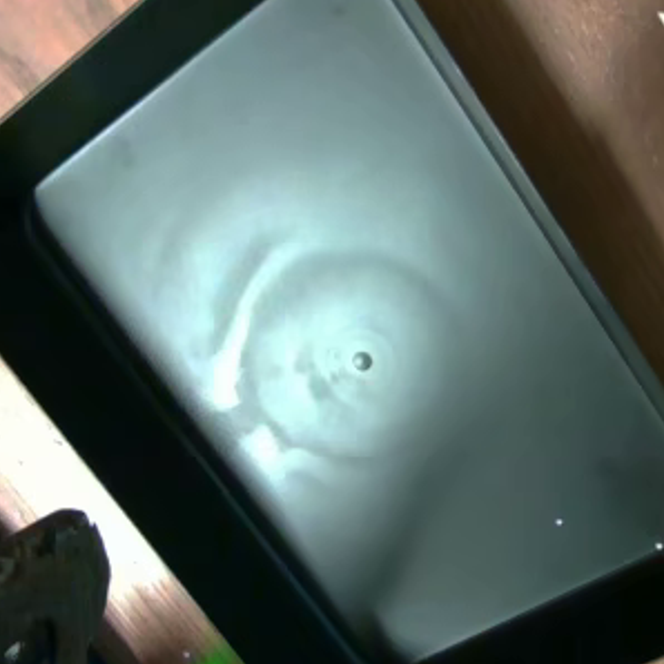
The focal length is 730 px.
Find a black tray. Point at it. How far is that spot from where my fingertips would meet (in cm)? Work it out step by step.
Where the fingertips would meet: at (426, 545), depth ≈ 9.5 cm
Black tray: at (252, 255), depth ≈ 27.1 cm
Forward = object depth − fingertip depth = 27.1 − 9.5 = 17.6 cm
Right of the fingertips ≈ -6.6 cm
Down from the fingertips ≈ -4.6 cm
Distance = √(forward² + right² + down²) = √(17.6² + (-6.6)² + (-4.6)²) = 19.4 cm
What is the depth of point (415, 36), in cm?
24.1
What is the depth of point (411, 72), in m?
0.24
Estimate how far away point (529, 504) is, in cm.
28.0
